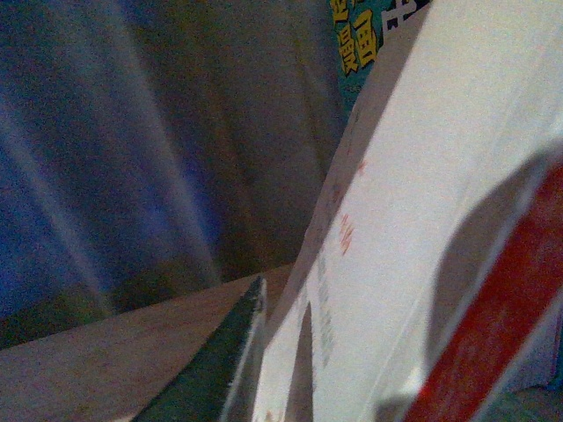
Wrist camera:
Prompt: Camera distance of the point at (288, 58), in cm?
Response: 38.5

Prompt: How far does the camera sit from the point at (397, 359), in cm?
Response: 6.8

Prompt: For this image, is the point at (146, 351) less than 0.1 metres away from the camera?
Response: No.

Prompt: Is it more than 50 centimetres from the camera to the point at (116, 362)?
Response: No.

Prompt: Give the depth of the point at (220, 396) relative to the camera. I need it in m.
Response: 0.060

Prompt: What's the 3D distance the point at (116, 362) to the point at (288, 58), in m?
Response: 0.340

